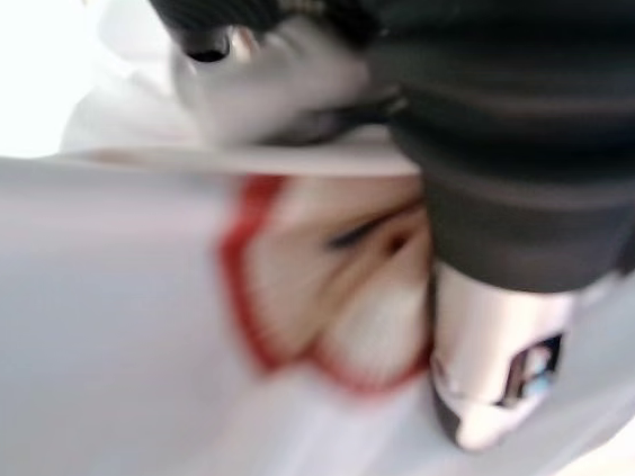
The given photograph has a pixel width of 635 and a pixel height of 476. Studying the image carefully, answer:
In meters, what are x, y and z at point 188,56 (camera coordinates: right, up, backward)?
(-0.038, 0.053, -0.107)

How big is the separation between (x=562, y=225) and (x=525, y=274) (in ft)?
0.045

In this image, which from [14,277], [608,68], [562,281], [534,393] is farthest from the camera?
[14,277]

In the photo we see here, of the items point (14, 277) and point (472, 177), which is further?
point (14, 277)

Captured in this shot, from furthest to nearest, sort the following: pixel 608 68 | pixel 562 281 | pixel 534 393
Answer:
pixel 534 393 > pixel 562 281 > pixel 608 68

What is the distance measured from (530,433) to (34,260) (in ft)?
0.636

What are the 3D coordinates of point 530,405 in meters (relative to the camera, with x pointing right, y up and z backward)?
(0.061, -0.048, -0.099)

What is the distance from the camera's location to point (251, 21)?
0.089 m

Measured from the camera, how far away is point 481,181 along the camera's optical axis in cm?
6.2

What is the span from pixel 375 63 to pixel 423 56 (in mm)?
13

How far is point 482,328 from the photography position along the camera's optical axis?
0.287 ft

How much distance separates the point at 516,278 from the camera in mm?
76

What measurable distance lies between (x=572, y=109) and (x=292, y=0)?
0.066m

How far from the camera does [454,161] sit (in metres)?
0.064

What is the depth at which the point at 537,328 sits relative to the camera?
8.4cm

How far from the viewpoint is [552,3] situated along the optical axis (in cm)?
4.6

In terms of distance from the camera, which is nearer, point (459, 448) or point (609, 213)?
point (609, 213)

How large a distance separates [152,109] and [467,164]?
0.475 ft

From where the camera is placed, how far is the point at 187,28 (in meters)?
0.093

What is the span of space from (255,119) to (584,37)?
3.21 inches

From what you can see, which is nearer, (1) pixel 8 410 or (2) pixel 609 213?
(2) pixel 609 213

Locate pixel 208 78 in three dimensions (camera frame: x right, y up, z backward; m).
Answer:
(-0.032, 0.047, -0.108)

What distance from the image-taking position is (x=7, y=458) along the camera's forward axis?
0.105 m
